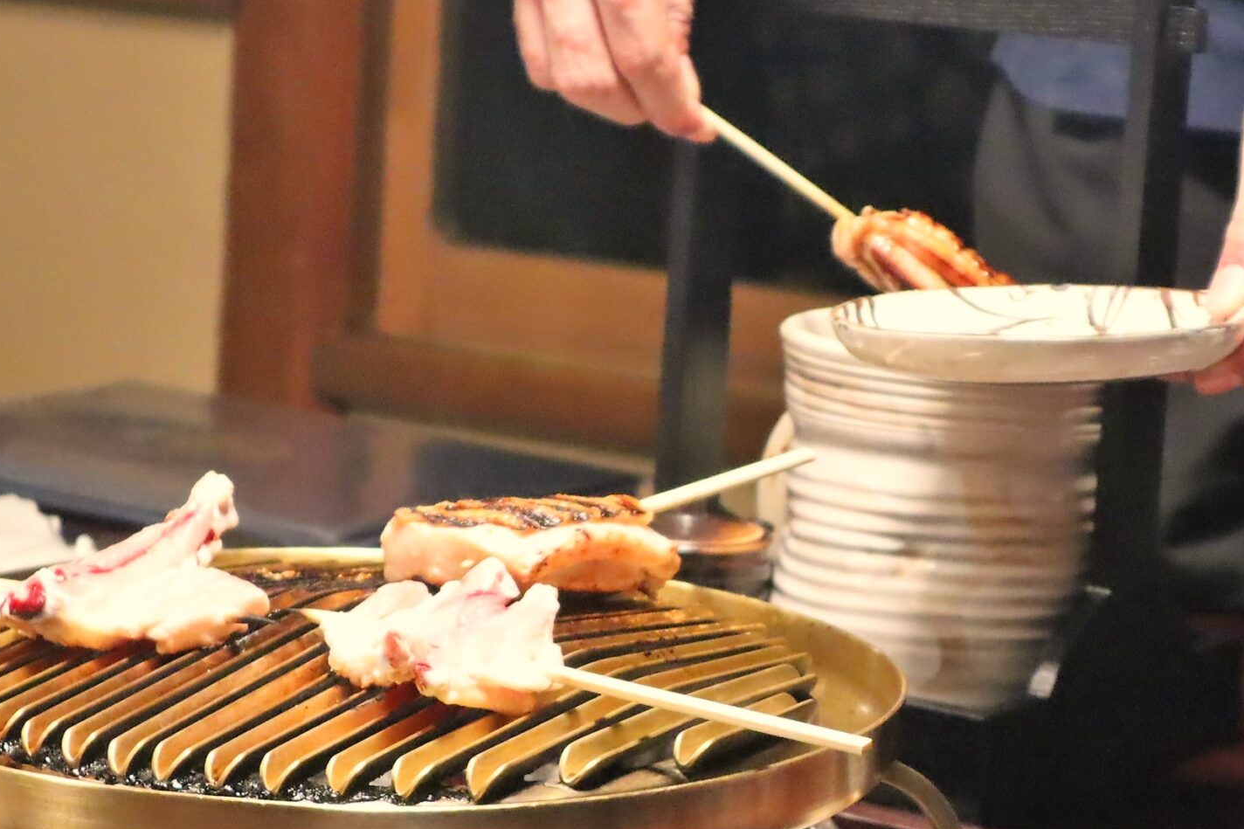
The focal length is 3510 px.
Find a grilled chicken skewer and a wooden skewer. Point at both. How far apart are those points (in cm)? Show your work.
Grilled chicken skewer: at (555, 535), depth: about 108.5 cm
Wooden skewer: at (715, 710), depth: about 98.2 cm
Difference across the image: about 7.3 cm
Depth difference = 108.5 - 98.2 = 10.3 cm
Straight-line distance = sqrt(difference across the image^2 + depth difference^2) = sqrt(7.3^2 + 10.3^2) = 12.6 cm
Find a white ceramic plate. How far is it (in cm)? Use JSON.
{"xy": [1038, 335], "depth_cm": 120.5}
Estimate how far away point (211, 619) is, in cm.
105.0
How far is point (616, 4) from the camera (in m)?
1.46
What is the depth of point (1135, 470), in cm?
135.3
